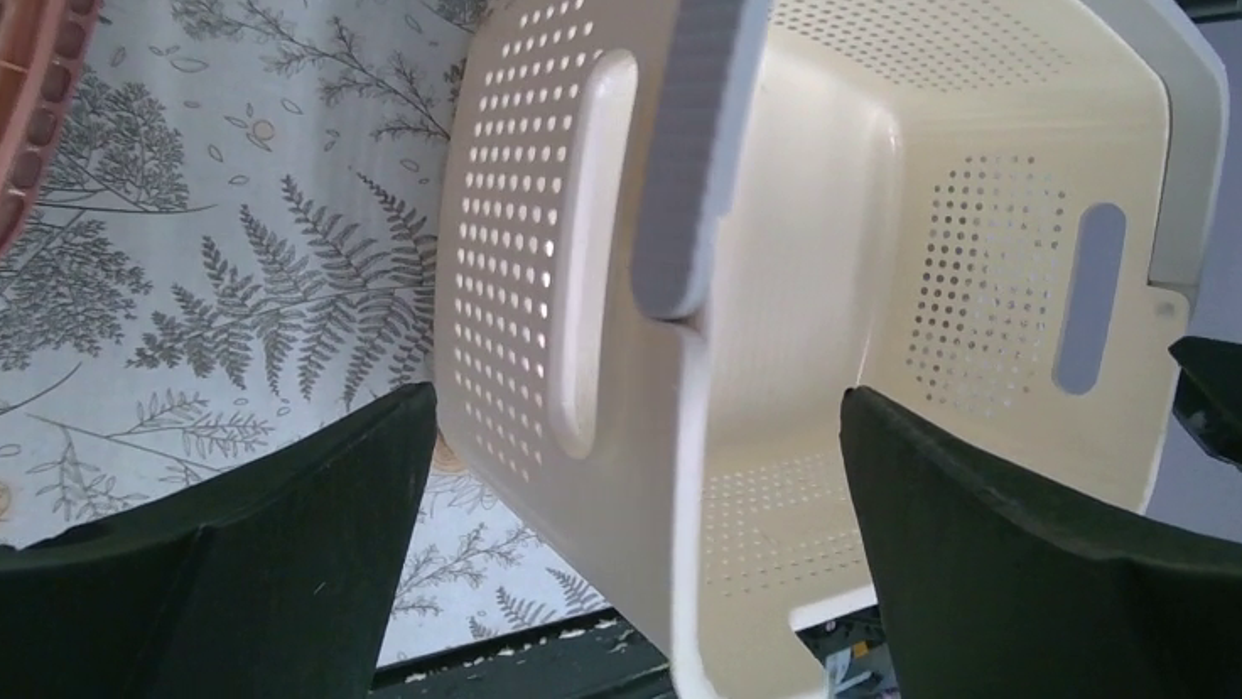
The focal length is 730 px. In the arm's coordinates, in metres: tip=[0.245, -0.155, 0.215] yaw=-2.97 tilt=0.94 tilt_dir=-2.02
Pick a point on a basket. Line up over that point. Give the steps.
Basket: pixel (842, 120)
Spot straight below the gripper: (345, 285)
Gap right in the picture ≈ 0.328 m
Gap up in the picture ≈ 0.088 m
Picture right, in the arm's axes = (cos(yaw), sin(yaw)) = (cos(-2.97), sin(-2.97)) = (-0.985, -0.171)
Picture up, in the arm's axes = (-sin(yaw), cos(yaw)) = (0.171, -0.985)
Move = gap right · picture right + gap up · picture up = 0.328 · (-0.985, -0.171) + 0.088 · (0.171, -0.985) = (-0.308, -0.143) m
Target = tip + move = (0.245, -0.155) + (-0.308, -0.143) = (-0.063, -0.298) m
Length of the move = √((-0.308)² + (-0.143)²) = 0.340 m
Lined up to begin with (within 0.02 m)? 0.340 ≥ 0.02, so no
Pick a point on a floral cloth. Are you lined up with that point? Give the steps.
Floral cloth: pixel (201, 309)
Spot straight below the gripper: (345, 285)
Gap right in the picture ≈ -0.054 m
Gap up in the picture ≈ -0.005 m
Picture right, in the arm's axes = (cos(yaw), sin(yaw)) = (cos(-2.97), sin(-2.97)) = (-0.985, -0.171)
Picture up, in the arm's axes = (-sin(yaw), cos(yaw)) = (0.171, -0.985)
Move = gap right · picture right + gap up · picture up = -0.054 · (-0.985, -0.171) + (-0.005) · (0.171, -0.985) = (0.052, 0.014) m
Target = tip + move = (0.245, -0.155) + (0.052, 0.014) = (0.297, -0.141) m
Length of the move = √(0.052² + 0.014²) = 0.054 m
Lined up (within 0.02 m)? 0.054 ≥ 0.02, so no
